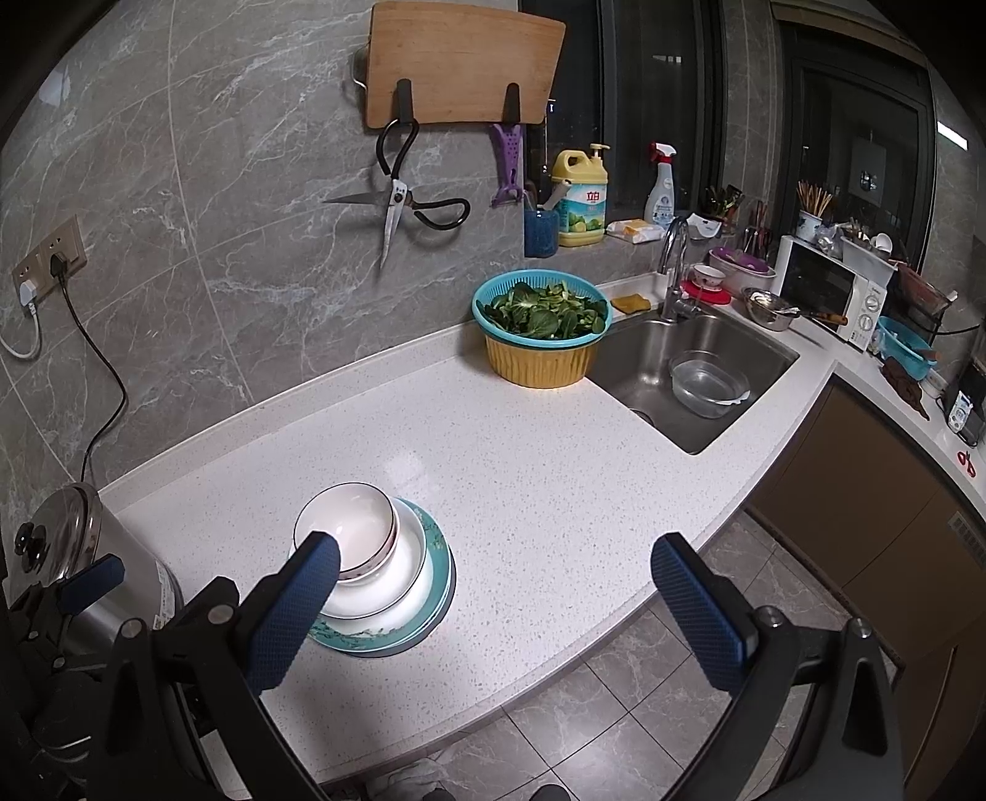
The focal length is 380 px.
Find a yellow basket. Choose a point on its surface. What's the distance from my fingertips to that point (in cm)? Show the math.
Where the fingertips would meet: pixel (498, 530), depth ≈ 12.9 cm
Yellow basket: pixel (532, 368), depth ≈ 64.6 cm
Forward = object depth − fingertip depth = 64.6 − 12.9 = 51.7 cm
Right of the fingertips ≈ 6.3 cm
Down from the fingertips ≈ -13.5 cm
Straight-line distance = √(forward² + right² + down²) = √(51.7² + 6.3² + (-13.5)²) = 53.8 cm
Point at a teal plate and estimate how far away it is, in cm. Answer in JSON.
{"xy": [361, 646], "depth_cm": 34.1}
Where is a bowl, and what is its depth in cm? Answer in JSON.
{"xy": [707, 385], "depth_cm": 75.4}
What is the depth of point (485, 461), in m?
0.562
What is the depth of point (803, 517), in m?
1.154
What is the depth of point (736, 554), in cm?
132.2
